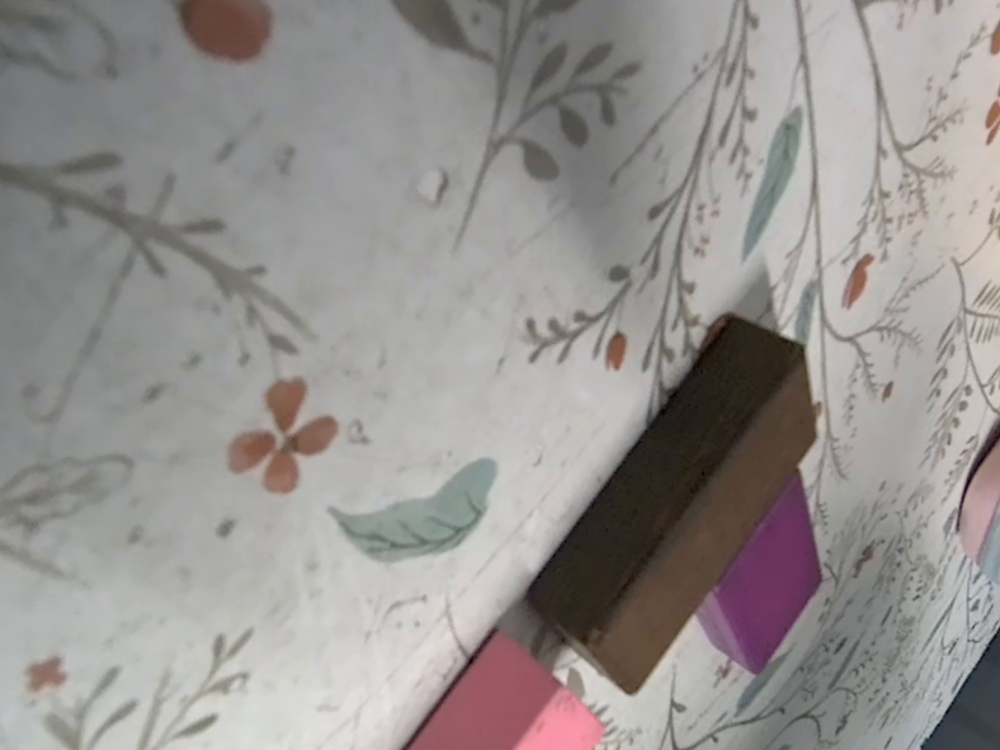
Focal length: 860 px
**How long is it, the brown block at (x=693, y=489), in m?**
around 0.060 meters

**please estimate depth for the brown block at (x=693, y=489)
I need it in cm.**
The depth is 13.9 centimeters.

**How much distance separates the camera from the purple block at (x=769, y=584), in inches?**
7.2 inches from the camera.

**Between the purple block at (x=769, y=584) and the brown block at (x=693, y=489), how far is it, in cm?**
Somewhere around 5.6 centimeters.

